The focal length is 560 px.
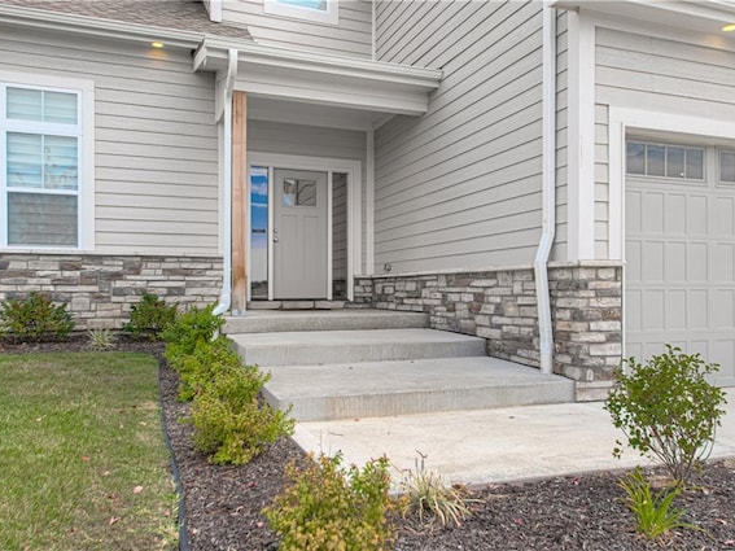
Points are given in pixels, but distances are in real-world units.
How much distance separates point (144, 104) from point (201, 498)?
18.3ft

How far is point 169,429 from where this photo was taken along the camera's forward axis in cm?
343

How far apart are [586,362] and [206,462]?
292 centimetres

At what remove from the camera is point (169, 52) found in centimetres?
673

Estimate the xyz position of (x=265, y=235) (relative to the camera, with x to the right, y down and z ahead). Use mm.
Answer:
(-1452, -570, 7993)

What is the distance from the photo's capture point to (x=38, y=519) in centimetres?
221

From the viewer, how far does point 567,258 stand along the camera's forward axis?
4.42 m

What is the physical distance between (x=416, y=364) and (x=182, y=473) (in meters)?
2.60

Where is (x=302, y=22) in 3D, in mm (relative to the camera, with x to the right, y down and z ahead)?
(-911, -3552, 7924)

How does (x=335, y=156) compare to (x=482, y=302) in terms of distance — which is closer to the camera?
(x=482, y=302)

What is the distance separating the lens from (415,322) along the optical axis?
6432 mm

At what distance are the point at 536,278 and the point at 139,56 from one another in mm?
5244

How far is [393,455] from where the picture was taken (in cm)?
302

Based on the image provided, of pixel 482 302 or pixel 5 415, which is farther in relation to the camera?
pixel 482 302

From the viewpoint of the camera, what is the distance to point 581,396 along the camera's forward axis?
438 centimetres

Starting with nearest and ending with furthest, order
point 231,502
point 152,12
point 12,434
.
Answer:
point 231,502
point 12,434
point 152,12

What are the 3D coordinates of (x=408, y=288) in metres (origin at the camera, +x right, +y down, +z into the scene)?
(0.51, 0.16, 6.95)

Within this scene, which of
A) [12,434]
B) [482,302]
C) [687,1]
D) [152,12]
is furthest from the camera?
[152,12]

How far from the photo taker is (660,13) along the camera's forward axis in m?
4.41

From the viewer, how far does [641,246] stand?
15.6 ft

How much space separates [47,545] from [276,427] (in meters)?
1.13

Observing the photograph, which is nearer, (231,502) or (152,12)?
(231,502)

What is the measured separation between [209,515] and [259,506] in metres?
0.20
